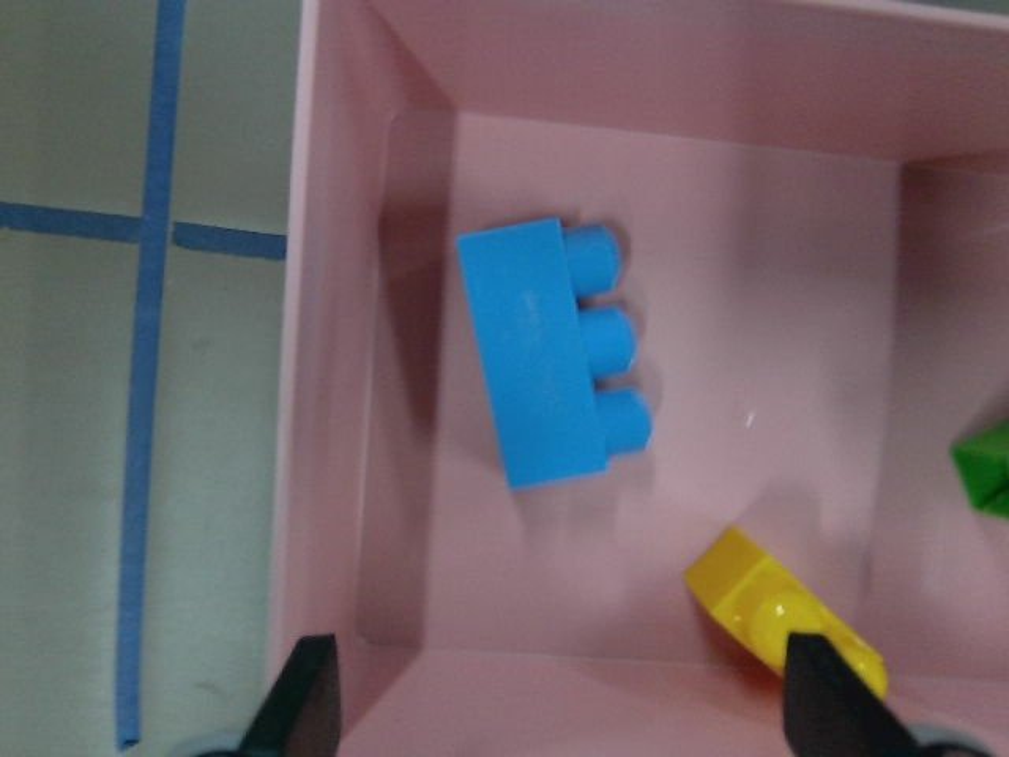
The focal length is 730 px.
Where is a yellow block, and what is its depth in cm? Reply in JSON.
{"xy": [741, 584], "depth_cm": 27.1}
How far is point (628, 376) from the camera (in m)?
0.306
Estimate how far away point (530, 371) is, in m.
0.271
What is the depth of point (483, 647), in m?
0.314
